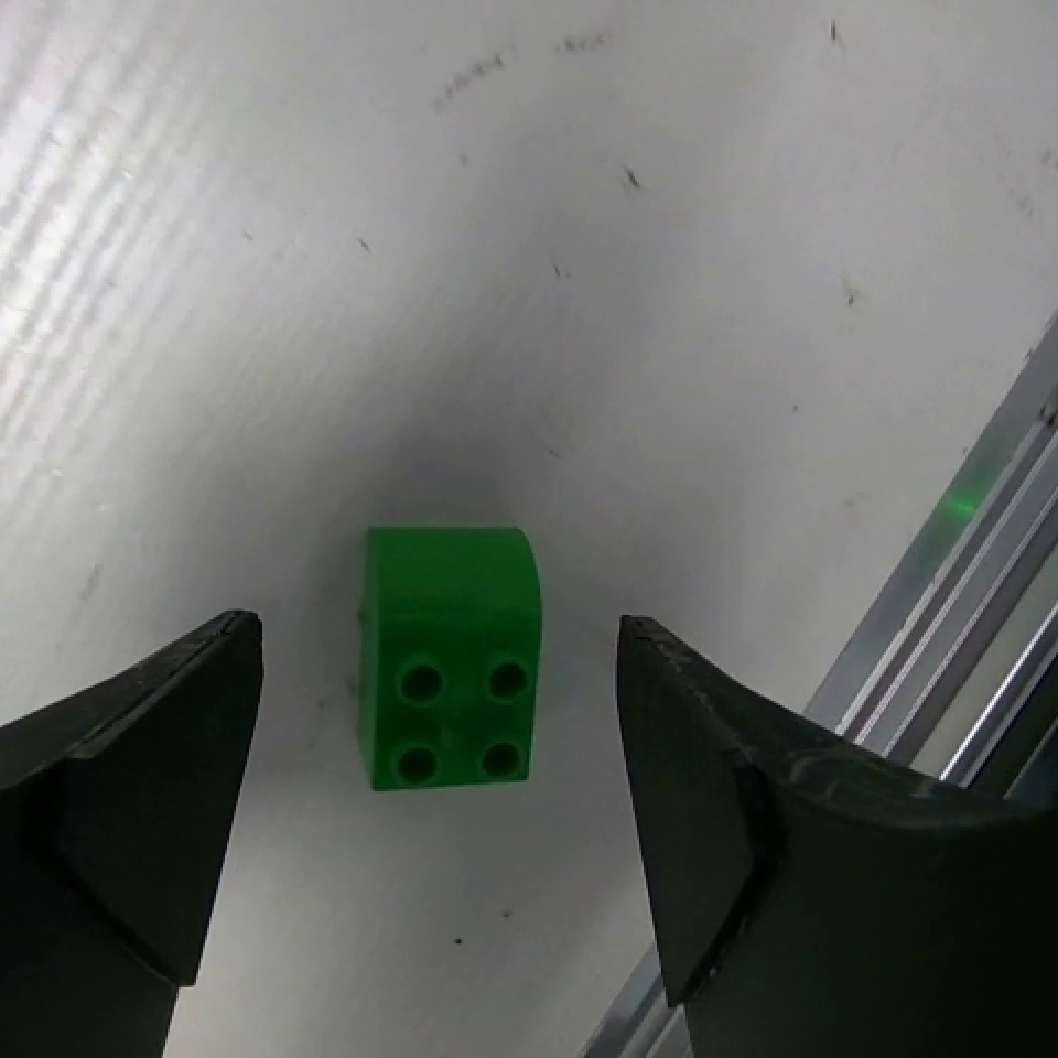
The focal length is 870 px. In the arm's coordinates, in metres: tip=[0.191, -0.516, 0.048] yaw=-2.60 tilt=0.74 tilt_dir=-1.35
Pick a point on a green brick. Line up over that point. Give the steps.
Green brick: at (450, 660)
Where the gripper would land: (426, 624)
Offset right in the image: about 0.004 m
Offset up in the image: about -0.007 m
Image right, in the arm's axes = (cos(yaw), sin(yaw)) = (cos(-2.60), sin(-2.60)) = (-0.857, -0.516)
Image up, in the arm's axes = (-sin(yaw), cos(yaw)) = (0.516, -0.857)
Move = offset right * image right + offset up * image up = 0.004 * (-0.857, -0.516) + (-0.007) * (0.516, -0.857) = (-0.007, 0.004) m
Target = tip + move = (0.191, -0.516) + (-0.007, 0.004) = (0.184, -0.512) m
Length of the move = sqrt((-0.007)^2 + 0.004^2) = 0.008 m
Lined up to begin with (within 0.02 m)? 0.008 < 0.02, so yes
